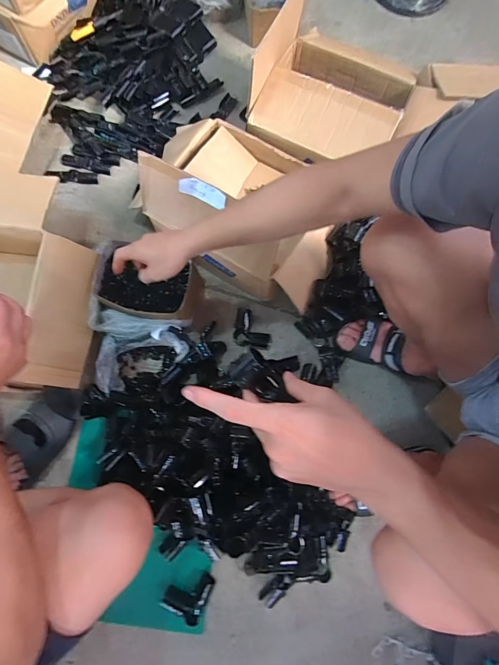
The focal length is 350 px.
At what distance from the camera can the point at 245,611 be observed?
0.680 meters

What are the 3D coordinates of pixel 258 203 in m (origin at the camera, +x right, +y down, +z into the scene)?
(0.011, -0.166, 0.453)

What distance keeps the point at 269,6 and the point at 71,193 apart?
0.722 m

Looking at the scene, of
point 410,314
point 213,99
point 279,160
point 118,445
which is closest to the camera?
point 410,314

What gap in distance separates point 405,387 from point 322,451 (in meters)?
0.579

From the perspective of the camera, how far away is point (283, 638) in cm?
66.8

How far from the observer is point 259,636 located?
669 mm

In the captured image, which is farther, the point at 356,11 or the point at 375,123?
the point at 356,11

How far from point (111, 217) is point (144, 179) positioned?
25.1cm

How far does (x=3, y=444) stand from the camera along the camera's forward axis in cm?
68.9

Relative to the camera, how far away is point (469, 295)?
1.455ft

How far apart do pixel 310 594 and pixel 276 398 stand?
557 millimetres

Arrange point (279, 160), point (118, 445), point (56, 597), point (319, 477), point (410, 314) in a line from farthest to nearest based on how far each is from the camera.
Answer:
point (279, 160)
point (118, 445)
point (410, 314)
point (56, 597)
point (319, 477)

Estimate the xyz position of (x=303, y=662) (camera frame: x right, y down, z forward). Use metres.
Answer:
(0.101, 0.620, 0.661)

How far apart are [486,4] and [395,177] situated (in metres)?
1.171

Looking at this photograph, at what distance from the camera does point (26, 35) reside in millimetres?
883

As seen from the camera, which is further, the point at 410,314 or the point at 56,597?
the point at 410,314

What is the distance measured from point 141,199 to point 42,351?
0.361 metres

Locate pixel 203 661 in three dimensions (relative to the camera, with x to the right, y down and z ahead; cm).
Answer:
(-8.6, 61.6, 65.9)

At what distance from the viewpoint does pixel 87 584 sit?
1.316 ft

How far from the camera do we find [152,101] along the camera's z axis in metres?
0.904

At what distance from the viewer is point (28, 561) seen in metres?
0.355
